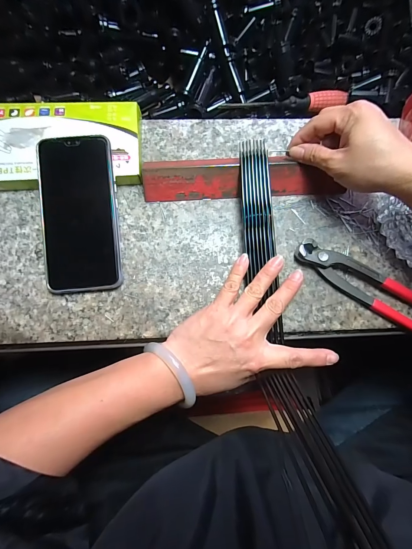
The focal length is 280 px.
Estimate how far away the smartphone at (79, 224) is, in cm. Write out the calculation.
Edges: (73, 136), (85, 291)
True size parallel to the image plane ≈ 16.1 cm
Apparent size = √((85 − 73)² + (291 − 136)²) = 155 px
Depth = focal length × true size / apparent size = 280 × 16.1 / 155 = 29.1 cm
